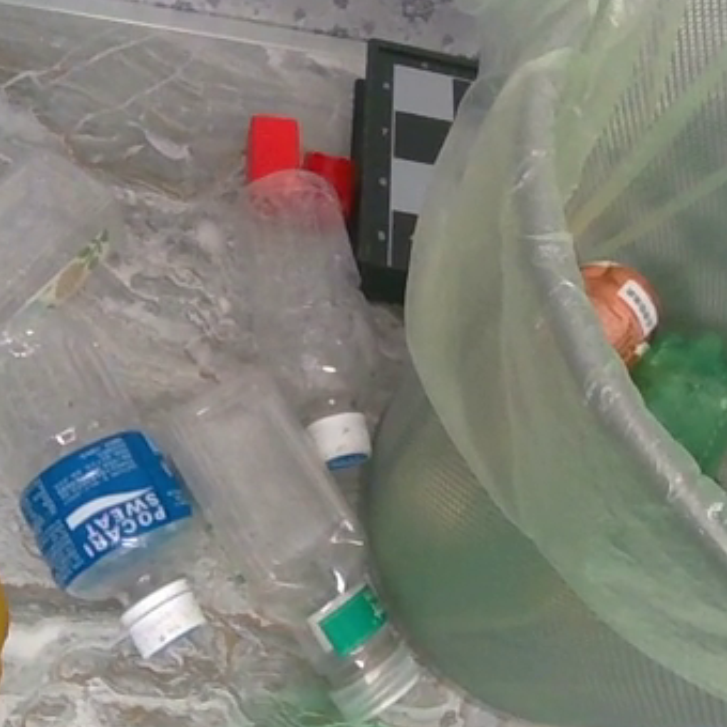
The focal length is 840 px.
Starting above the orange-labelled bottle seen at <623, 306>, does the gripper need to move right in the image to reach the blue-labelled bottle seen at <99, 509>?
No.

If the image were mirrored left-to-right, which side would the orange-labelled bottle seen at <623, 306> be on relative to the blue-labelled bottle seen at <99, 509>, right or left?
Left.

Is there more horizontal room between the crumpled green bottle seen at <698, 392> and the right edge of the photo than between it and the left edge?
No.

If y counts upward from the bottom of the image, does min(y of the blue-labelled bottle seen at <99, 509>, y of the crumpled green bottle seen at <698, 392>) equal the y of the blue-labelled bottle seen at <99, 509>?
Yes.

